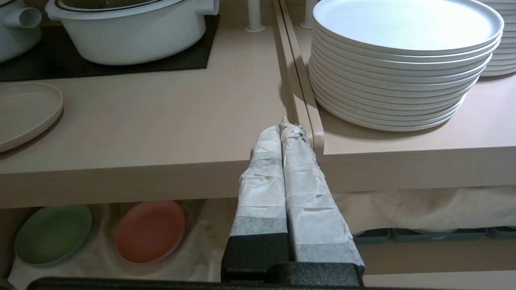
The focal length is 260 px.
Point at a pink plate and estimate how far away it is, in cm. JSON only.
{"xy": [149, 230], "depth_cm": 73.4}
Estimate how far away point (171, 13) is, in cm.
52.4
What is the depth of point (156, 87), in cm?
49.3
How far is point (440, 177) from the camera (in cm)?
39.1
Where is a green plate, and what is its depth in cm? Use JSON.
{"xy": [52, 233], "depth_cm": 73.6}
